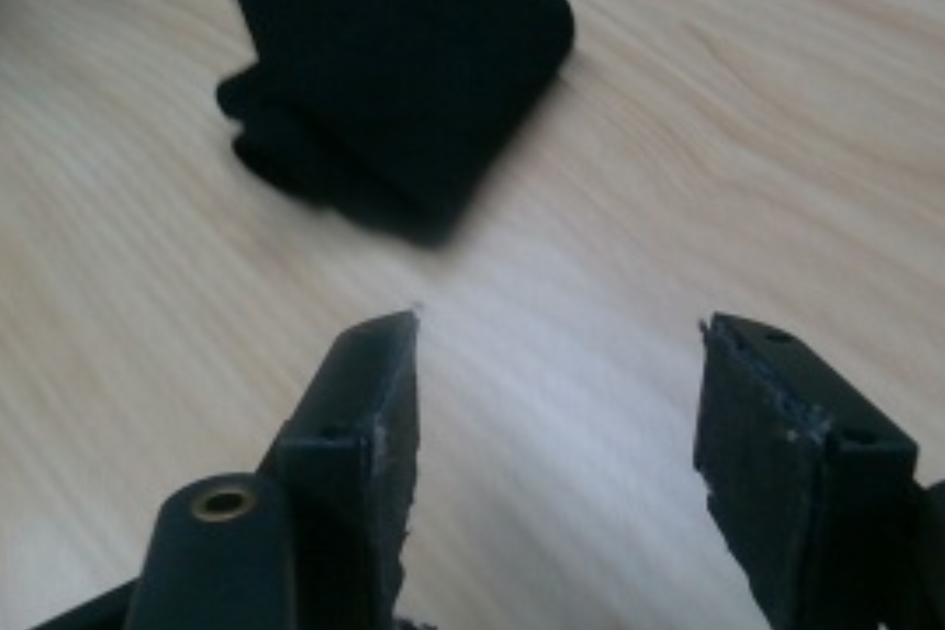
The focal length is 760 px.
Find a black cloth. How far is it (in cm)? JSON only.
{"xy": [411, 33], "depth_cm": 20.6}
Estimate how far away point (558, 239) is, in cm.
19.0
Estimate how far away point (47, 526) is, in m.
0.157
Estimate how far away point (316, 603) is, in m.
0.077
